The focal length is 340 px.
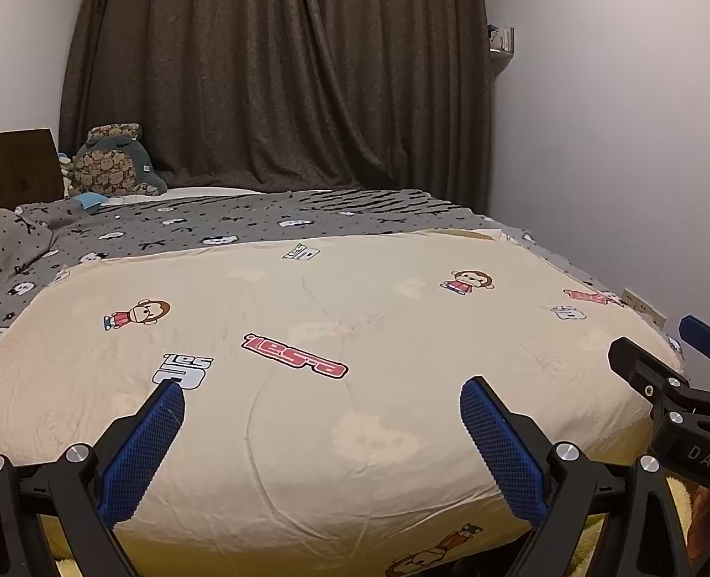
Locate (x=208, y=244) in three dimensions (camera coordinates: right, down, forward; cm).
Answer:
(-35.2, -10.8, 76.5)

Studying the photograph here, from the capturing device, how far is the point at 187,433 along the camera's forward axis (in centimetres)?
27.1

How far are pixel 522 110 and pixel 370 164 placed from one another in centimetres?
98.9

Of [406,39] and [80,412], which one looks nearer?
[80,412]

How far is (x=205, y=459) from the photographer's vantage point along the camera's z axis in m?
0.252

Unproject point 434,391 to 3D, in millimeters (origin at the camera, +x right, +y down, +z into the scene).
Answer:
(87, 110, 349)

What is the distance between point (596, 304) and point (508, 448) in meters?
0.619

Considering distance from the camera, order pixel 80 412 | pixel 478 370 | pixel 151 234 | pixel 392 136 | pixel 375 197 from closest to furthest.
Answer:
pixel 80 412 → pixel 478 370 → pixel 151 234 → pixel 375 197 → pixel 392 136

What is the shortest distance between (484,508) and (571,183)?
1.656m

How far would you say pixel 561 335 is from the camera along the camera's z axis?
0.443m

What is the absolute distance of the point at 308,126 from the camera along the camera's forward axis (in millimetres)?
1569

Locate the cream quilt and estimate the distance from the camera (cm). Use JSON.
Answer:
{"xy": [313, 349], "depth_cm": 41.3}

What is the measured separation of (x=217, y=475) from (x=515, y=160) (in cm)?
208.9

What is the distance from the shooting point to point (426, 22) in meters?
1.488

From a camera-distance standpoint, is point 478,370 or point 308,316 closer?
point 478,370

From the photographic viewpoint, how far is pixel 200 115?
1.459 m

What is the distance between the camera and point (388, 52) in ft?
5.093

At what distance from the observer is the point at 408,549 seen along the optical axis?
27.7cm
